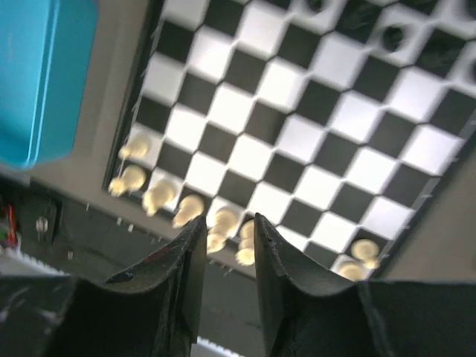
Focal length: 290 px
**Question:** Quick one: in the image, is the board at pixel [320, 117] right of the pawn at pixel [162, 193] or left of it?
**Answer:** Right.

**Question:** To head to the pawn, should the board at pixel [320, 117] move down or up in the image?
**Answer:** Down.

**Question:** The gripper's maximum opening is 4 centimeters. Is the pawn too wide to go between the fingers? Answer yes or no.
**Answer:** No.

